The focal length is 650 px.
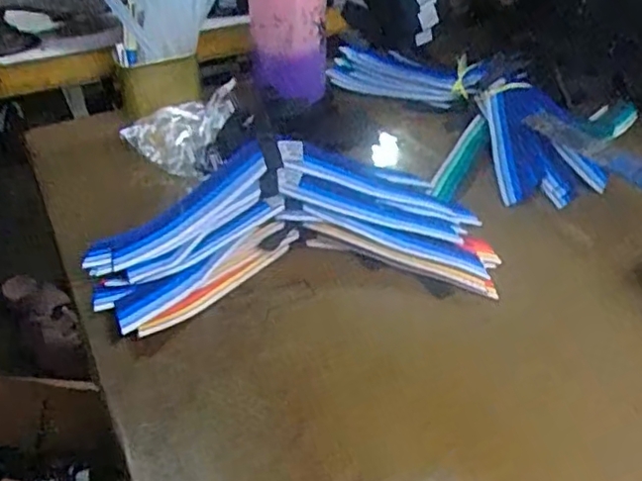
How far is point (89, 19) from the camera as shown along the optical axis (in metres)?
0.83

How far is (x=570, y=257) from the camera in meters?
0.62

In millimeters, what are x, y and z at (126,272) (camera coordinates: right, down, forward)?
(-168, 28, 555)

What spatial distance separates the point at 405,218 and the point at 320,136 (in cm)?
22.3

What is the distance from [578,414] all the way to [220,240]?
333 mm

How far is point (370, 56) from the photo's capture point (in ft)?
3.07

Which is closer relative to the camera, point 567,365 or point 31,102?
point 567,365

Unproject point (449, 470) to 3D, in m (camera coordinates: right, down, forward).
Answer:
(0.086, 0.155, 0.445)

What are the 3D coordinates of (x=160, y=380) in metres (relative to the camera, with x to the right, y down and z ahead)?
(-0.125, 0.109, 0.502)

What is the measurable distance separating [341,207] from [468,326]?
175 mm

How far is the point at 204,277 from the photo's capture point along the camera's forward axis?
585mm

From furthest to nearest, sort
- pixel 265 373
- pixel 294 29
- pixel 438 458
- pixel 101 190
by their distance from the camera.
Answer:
pixel 101 190, pixel 294 29, pixel 265 373, pixel 438 458

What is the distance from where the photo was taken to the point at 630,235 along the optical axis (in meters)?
0.65

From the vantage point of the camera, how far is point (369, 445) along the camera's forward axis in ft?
1.51

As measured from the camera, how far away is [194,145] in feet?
2.50

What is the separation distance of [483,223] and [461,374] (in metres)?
0.21

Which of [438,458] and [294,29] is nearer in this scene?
[438,458]

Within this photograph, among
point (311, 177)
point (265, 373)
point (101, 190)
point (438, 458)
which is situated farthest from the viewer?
point (101, 190)

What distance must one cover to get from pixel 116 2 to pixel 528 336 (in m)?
0.58

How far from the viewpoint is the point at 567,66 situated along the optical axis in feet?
2.81

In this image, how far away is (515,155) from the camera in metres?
0.73

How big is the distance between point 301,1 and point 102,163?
0.30 m
